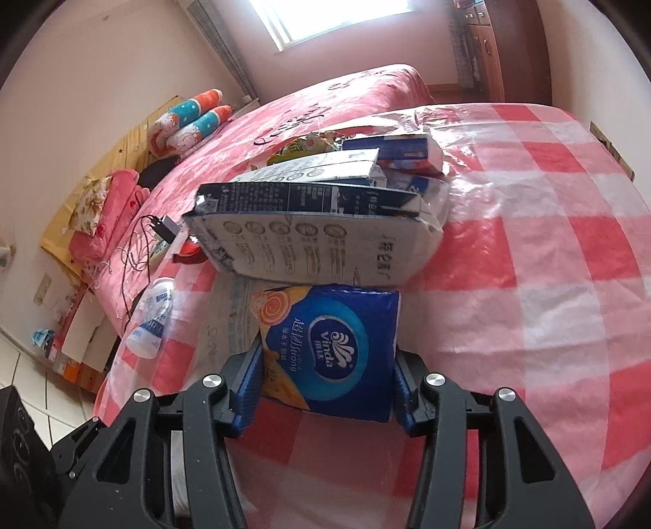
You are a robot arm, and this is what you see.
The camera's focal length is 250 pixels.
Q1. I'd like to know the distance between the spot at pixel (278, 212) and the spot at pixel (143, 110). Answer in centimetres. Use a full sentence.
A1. The estimated distance from the spot at pixel (143, 110) to the spot at pixel (278, 212) is 265.4 centimetres.

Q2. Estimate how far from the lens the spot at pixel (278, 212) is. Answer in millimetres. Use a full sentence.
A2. Measured from the camera, the spot at pixel (278, 212) is 117 millimetres away.

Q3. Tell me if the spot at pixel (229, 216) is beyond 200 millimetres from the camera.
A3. No.

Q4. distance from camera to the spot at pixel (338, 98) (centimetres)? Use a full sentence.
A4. The spot at pixel (338, 98) has a depth from the camera of 82.0 centimetres.

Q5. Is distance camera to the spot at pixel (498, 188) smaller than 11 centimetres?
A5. No.

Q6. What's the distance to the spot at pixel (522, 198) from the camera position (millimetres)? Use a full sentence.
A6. Along the camera's viewing axis, the spot at pixel (522, 198) is 140 millimetres out.

